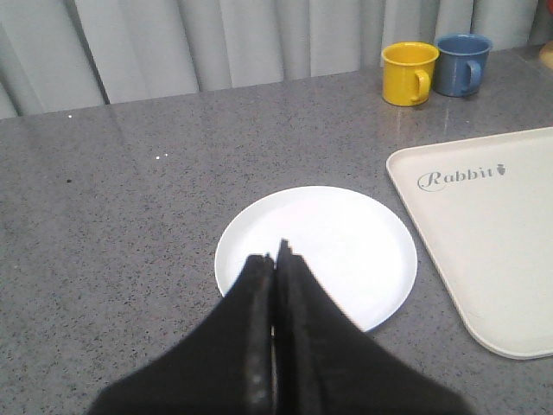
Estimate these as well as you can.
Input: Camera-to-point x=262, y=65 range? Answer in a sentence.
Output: That's 698mm.
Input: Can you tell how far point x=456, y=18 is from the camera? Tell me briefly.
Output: Roughly 666mm from the viewpoint.
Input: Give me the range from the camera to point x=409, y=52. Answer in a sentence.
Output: It's roughly 617mm from the lens.
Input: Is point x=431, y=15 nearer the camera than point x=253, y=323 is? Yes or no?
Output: No
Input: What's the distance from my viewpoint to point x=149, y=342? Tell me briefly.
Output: Estimated at 360mm.
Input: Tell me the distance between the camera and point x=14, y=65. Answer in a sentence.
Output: It's roughly 665mm from the lens.
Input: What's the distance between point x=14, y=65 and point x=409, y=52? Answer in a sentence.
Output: I get 604mm.
